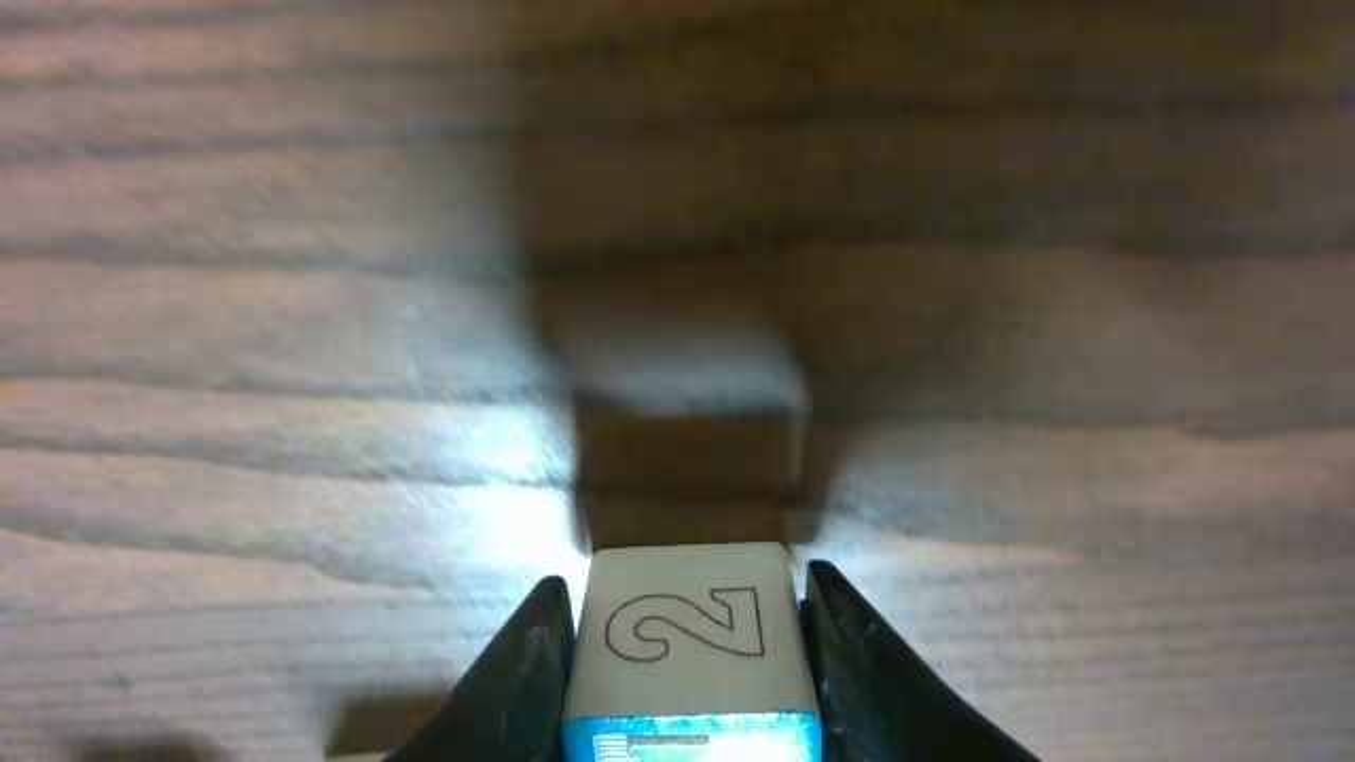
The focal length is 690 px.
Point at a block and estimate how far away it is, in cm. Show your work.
Position in the image: (689, 684)
Endpoints: (576, 652), (803, 652)
Span in pixels = 803 - 576 = 227 px
Real span ≈ 2.8 cm
Depth = focal length * real span / span in pixels = 690 * 2.8 / 227 = 8.5 cm
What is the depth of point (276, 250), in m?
0.088
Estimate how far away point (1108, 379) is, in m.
0.091
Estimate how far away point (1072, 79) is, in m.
0.077
